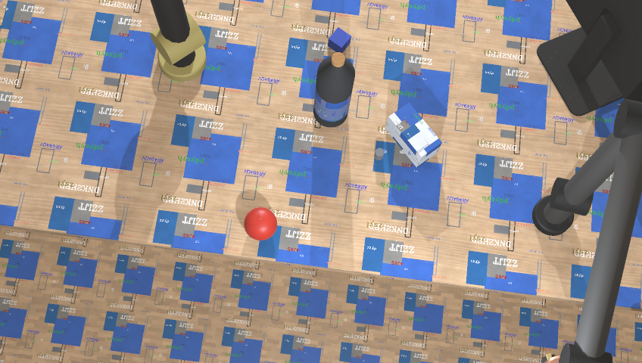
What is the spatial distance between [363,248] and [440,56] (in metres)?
0.559

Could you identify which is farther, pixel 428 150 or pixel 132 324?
pixel 132 324

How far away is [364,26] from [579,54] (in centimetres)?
55.3

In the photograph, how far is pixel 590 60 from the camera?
237.3 centimetres

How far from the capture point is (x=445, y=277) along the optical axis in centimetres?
231.8

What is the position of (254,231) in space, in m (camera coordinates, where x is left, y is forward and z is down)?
(0.156, 2.267, 0.119)

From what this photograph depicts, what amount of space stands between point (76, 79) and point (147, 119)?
0.691ft

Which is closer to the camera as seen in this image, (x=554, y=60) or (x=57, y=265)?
(x=554, y=60)

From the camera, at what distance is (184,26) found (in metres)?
2.263

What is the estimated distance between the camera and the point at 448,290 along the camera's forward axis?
3138mm

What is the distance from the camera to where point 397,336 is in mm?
3083

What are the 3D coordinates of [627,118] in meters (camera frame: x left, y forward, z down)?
(-0.563, 1.761, -0.116)

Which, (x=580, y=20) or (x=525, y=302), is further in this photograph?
(x=525, y=302)

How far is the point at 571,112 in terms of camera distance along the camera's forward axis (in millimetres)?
2465

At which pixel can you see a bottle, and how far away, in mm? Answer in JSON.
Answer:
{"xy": [333, 90], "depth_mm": 2206}

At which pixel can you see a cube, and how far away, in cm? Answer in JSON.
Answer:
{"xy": [339, 40], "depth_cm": 245.7}

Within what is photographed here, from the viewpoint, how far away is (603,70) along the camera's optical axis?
250.0 cm

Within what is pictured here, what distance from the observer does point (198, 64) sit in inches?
95.49

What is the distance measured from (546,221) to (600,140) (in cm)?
28.4
